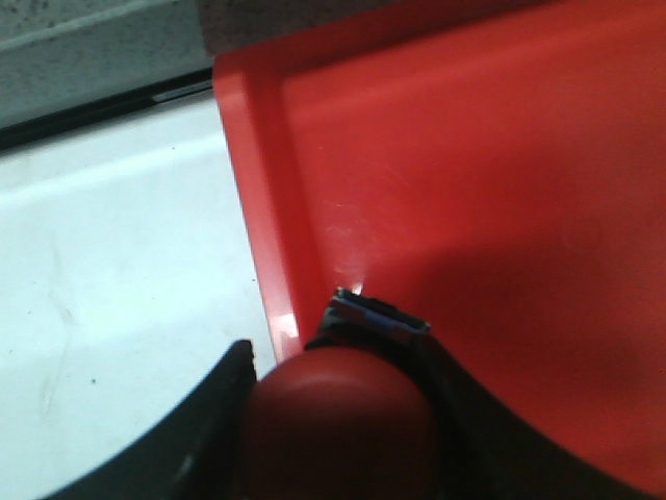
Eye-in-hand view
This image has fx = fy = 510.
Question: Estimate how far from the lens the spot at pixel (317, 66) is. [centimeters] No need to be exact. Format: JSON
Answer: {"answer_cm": 24}

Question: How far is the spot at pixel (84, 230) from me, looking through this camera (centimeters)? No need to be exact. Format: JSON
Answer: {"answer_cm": 25}

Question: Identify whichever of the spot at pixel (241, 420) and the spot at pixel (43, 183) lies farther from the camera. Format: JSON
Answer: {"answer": "spot at pixel (43, 183)"}

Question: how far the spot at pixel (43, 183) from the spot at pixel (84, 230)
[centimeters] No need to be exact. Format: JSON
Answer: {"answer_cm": 3}

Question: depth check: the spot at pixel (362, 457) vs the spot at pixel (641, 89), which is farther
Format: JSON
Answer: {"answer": "spot at pixel (641, 89)"}

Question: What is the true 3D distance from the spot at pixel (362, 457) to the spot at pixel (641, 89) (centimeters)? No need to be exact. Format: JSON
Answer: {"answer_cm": 22}

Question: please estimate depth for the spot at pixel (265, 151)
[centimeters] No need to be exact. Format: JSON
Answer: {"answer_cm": 22}

